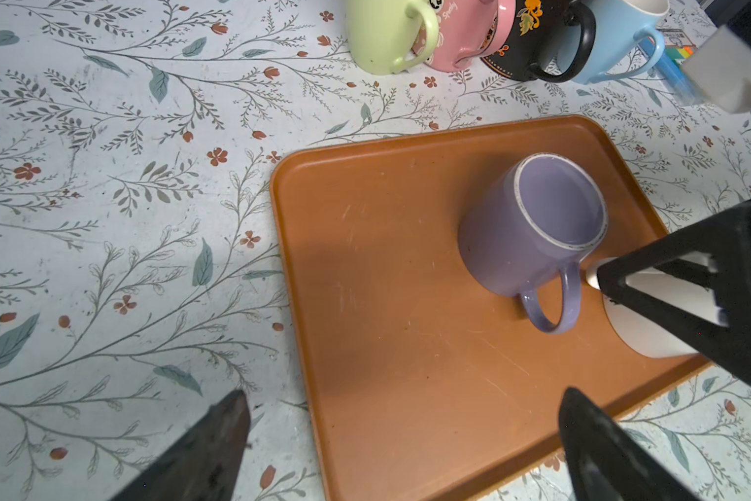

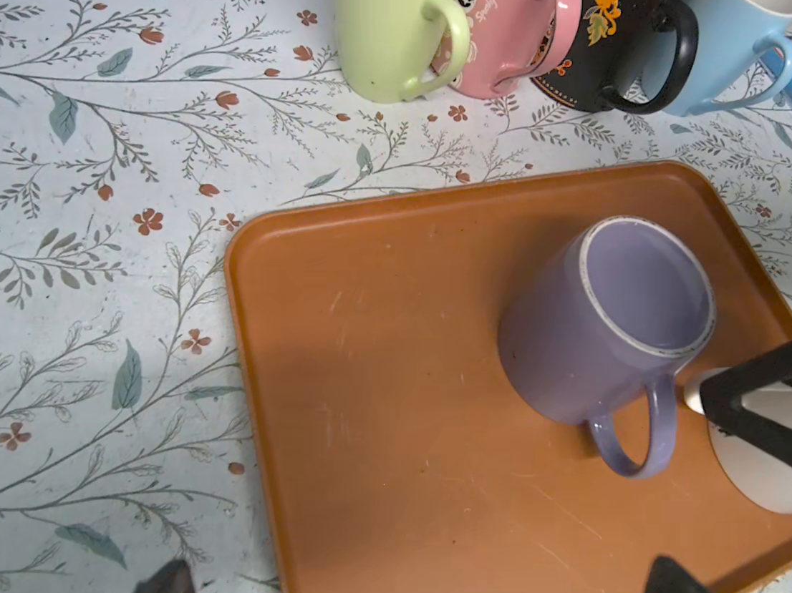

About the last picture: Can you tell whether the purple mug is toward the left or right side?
right

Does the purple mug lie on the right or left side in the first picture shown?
right

